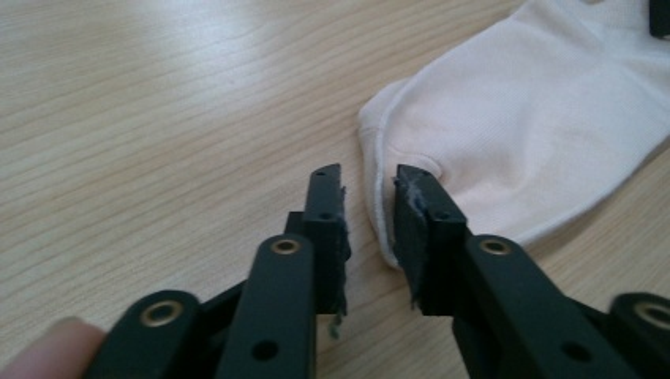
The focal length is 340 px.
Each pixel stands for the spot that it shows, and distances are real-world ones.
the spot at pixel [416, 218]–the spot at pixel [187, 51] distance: 0.132m
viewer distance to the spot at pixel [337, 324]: 0.099m
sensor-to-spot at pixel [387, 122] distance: 0.114m
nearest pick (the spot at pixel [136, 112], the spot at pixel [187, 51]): the spot at pixel [136, 112]
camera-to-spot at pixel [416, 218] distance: 0.081m
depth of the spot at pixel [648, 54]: 0.162m
